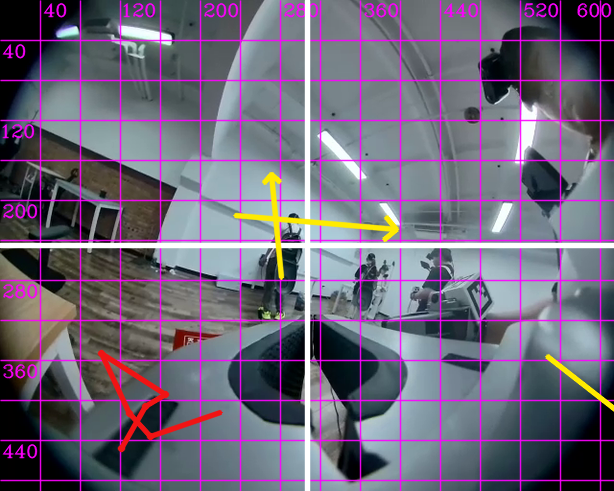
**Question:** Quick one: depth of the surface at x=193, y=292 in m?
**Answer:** 1.72 m

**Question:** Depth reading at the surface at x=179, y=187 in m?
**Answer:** 1.91 m

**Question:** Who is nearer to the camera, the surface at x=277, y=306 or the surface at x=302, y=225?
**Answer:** the surface at x=277, y=306

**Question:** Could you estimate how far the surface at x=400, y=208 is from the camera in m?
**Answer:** 3.87 m

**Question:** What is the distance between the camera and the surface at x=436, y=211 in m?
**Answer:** 3.25 m

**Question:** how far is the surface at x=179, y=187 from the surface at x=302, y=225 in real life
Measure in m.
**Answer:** 2.69 m

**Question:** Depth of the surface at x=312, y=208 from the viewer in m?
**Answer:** 3.68 m

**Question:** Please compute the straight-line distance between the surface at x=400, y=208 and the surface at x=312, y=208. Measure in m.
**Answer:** 2.65 m

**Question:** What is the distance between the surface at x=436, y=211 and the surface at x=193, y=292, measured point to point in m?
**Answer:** 5.66 m

